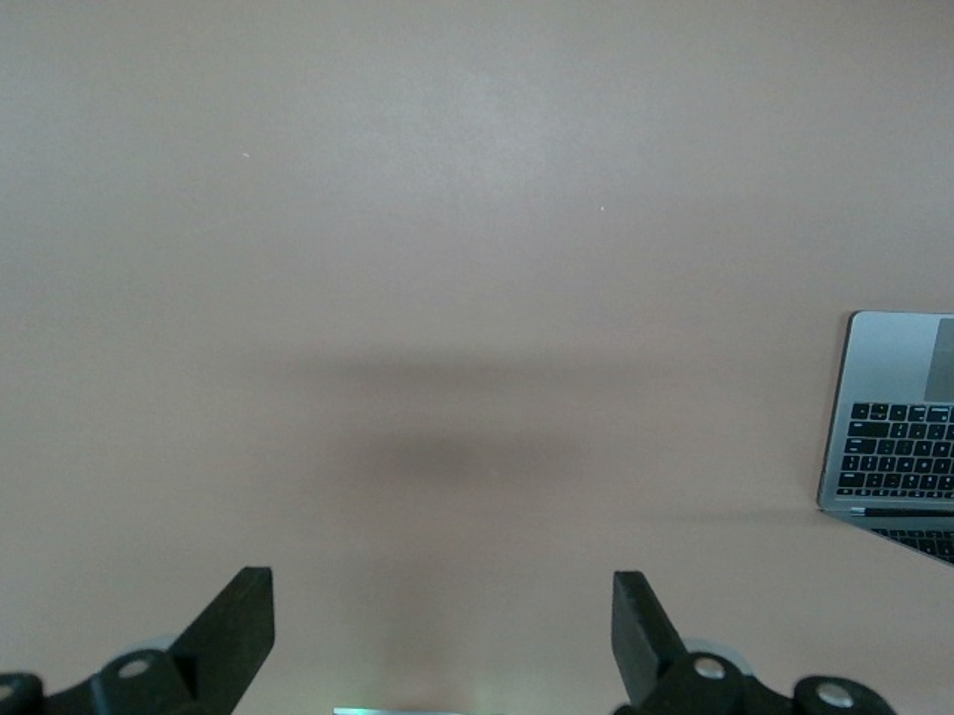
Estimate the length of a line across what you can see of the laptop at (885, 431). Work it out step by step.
Actual span ≈ 23.3 cm
Opposite edges: (885, 312), (885, 536)
Apparent span = 536 − 312 = 224 px
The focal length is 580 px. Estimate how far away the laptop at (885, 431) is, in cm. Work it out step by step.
Depth = focal length × actual span ÷ apparent span = 580 × 23.3 ÷ 224 = 60.3 cm
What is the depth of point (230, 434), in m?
0.58
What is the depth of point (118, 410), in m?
0.57
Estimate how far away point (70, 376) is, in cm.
56.5
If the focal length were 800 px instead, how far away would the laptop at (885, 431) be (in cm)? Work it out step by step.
Depth = focal length × actual span ÷ apparent span = 800 × 23.3 ÷ 224 = 83.2 cm
